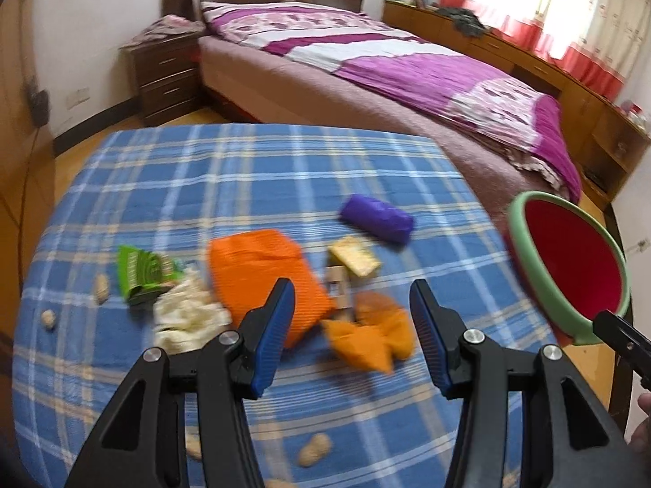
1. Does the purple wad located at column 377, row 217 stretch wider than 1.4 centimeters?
Yep.
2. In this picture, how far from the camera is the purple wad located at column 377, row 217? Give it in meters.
Around 0.269 meters.
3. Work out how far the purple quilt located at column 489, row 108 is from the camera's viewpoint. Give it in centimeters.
About 73.2 centimeters.
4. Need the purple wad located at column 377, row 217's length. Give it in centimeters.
I'd guess 7.1 centimeters.
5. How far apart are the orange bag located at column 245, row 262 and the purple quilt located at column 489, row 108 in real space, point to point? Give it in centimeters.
The distance is about 82.1 centimeters.
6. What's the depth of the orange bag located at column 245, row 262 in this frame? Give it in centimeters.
Maybe 17.4 centimeters.
